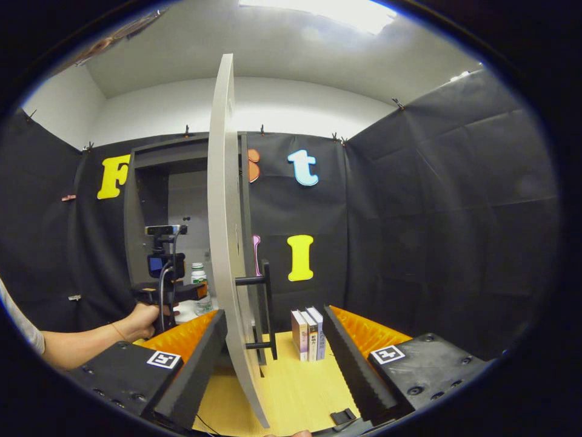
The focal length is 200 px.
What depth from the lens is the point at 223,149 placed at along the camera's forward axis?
15.1 centimetres

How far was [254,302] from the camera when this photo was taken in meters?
0.458

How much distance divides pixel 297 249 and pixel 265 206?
1.090 ft

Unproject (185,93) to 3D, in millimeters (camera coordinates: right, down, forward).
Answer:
(-770, -1103, 1032)

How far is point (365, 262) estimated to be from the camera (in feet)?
3.447

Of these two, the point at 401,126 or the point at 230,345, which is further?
the point at 401,126

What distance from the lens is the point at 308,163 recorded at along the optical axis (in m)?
1.201

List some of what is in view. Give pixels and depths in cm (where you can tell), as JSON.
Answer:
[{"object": "dark handle", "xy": [269, 309]}, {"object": "door", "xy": [227, 243], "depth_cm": 14.5}, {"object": "wooden table", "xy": [294, 388]}]

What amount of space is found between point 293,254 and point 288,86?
161.3 cm

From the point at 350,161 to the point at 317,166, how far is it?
0.238 meters

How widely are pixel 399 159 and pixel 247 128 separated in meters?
0.975

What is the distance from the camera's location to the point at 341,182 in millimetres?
1253

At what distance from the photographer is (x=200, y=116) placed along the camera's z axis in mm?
1049

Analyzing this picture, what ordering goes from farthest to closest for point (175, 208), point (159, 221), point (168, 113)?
point (168, 113), point (175, 208), point (159, 221)

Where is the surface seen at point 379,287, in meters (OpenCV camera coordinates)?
(0.492, 0.418, 0.927)

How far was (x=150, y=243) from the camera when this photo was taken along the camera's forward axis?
20.86 inches

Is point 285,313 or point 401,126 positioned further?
point 285,313

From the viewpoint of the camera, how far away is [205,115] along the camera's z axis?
3.496 ft
